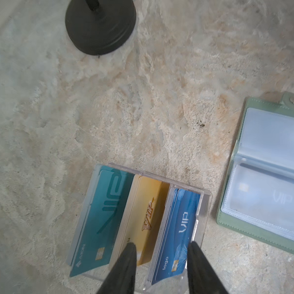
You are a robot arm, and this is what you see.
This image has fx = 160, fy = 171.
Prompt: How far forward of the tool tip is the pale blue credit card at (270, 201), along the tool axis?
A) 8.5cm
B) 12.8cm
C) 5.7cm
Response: A

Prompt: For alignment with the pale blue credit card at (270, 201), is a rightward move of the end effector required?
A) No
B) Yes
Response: B

